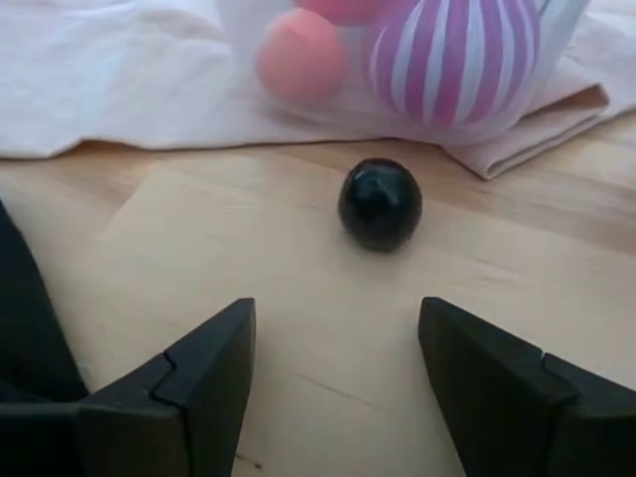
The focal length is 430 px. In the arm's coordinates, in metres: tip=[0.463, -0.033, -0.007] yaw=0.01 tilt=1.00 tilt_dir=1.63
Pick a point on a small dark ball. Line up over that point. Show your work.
Small dark ball: at (380, 203)
Spot straight below the gripper: (347, 317)
Error right in the picture ≈ 0.010 m
Error up in the picture ≈ 0.022 m
Picture right, in the arm's axes = (cos(yaw), sin(yaw)) = (cos(0.01), sin(0.01)) = (1.000, 0.010)
Picture up, in the arm's axes = (-sin(yaw), cos(yaw)) = (-0.010, 1.000)
Move = error right × picture right + error up × picture up = 0.010 × (1.000, 0.010) + 0.022 × (-0.010, 1.000) = (0.010, 0.022) m
Target = tip + move = (0.463, -0.033) + (0.010, 0.022) = (0.473, -0.011) m
Distance to move = √(0.010² + 0.022²) = 0.024 m
Already lined up (within 0.02 m)? 0.024 ≥ 0.02, so no
